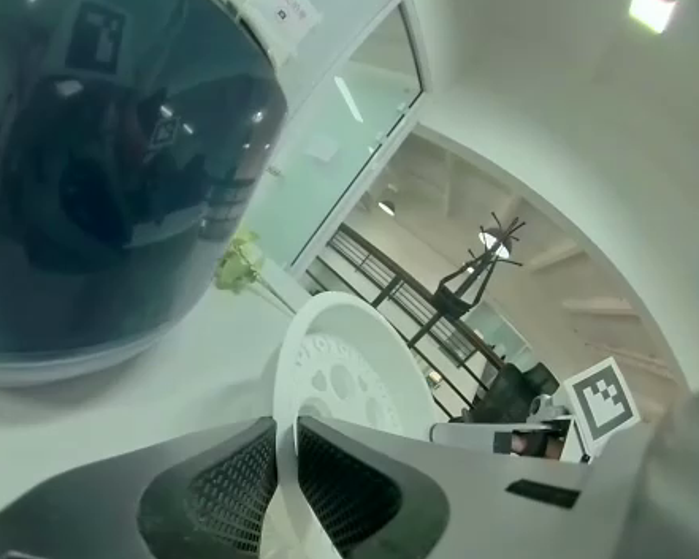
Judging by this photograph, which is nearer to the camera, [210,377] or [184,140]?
[184,140]

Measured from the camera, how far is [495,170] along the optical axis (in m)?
1.873

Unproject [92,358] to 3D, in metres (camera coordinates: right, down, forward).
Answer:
(-0.125, 0.039, 0.072)

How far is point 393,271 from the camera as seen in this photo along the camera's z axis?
6.960ft

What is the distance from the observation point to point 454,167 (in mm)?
3595

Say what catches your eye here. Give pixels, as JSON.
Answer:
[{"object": "steamer tray", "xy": [336, 368]}]

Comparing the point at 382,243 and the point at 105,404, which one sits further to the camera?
the point at 382,243

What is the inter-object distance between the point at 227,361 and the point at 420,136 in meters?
2.572

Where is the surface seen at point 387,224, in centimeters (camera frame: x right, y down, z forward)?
(82.1, -117.1, 519.1)

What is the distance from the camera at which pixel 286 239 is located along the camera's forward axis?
1.996m

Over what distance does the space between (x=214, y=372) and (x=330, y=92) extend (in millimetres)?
1665

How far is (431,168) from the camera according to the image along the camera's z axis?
12.814 feet

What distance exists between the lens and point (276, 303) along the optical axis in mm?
416

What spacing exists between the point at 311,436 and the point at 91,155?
0.427 ft

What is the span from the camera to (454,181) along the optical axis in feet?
12.612

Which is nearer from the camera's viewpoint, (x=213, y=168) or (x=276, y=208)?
(x=213, y=168)

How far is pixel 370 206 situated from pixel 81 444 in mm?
5518

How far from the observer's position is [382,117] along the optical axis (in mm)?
1788
